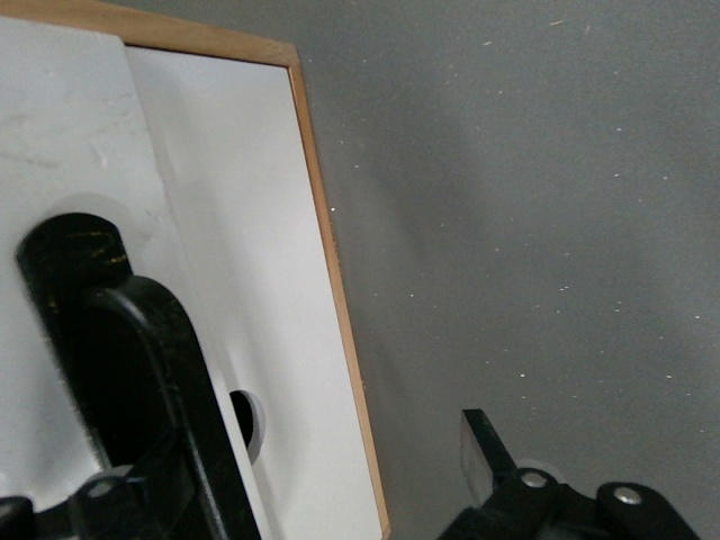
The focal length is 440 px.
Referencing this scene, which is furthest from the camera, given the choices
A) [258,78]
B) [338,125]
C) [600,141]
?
[338,125]

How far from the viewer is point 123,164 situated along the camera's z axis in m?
0.153

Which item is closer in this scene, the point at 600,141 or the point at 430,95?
the point at 600,141

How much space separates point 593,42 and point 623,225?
8.2cm

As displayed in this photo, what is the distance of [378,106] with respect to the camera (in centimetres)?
23.8

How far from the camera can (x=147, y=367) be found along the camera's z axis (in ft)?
0.458

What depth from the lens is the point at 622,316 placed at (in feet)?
0.709

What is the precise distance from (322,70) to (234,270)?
0.128 m

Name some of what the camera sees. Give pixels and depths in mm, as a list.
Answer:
- handle (78,281): 136 mm

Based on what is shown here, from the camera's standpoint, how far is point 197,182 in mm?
182

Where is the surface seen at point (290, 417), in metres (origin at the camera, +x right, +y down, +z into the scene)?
(-0.040, 0.078, 0.237)

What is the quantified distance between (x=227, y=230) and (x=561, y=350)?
0.184 m

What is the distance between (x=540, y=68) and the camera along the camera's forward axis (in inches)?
7.77

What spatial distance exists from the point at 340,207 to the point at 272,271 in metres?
0.069

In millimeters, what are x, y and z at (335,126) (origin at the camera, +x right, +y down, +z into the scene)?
(-16, -86, 254)

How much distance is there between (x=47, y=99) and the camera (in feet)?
0.432

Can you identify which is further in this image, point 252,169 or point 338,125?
point 338,125

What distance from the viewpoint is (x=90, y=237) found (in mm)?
141
